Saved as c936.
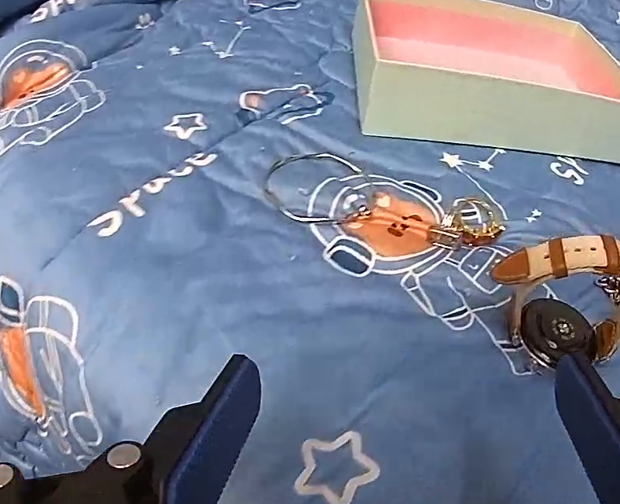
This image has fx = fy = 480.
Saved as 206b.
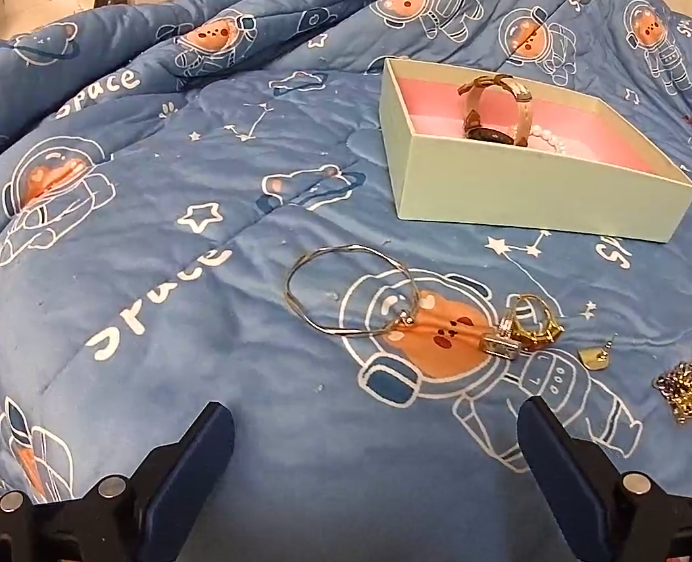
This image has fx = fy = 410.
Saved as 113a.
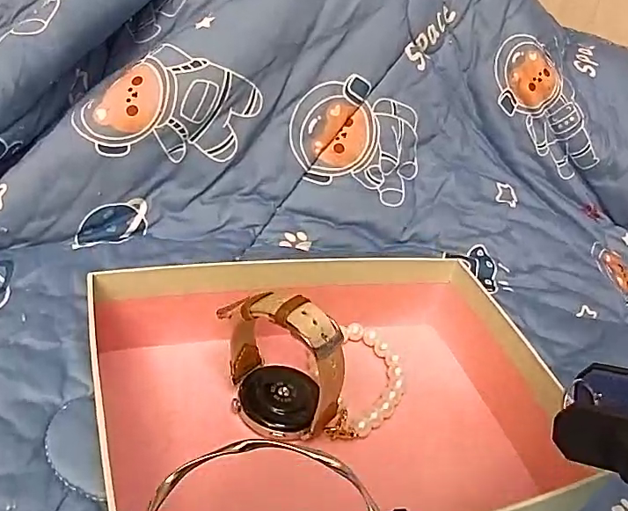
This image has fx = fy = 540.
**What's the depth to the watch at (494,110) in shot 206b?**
About 30.1 centimetres

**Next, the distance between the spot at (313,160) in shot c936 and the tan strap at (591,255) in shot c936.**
About 14.6 centimetres

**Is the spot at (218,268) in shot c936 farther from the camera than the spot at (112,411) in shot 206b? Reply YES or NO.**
YES

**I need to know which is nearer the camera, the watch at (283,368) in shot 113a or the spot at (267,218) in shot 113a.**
The watch at (283,368) in shot 113a

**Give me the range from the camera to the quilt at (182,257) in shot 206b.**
About 16.8 centimetres

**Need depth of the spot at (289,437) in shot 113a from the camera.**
About 22.3 centimetres

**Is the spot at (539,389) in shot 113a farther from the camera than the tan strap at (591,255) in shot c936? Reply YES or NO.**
YES

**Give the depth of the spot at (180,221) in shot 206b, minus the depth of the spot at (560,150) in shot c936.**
-8.8 centimetres

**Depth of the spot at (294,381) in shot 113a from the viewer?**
About 24.6 centimetres

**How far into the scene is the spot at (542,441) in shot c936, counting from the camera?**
About 14.6 centimetres

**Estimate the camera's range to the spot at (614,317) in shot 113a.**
About 39.0 centimetres

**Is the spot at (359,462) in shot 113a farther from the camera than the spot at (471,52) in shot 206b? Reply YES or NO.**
NO

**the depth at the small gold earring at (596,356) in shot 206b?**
About 14.8 centimetres

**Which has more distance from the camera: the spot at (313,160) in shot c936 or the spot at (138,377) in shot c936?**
The spot at (313,160) in shot c936

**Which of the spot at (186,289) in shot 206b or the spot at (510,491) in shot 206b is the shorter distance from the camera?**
The spot at (510,491) in shot 206b

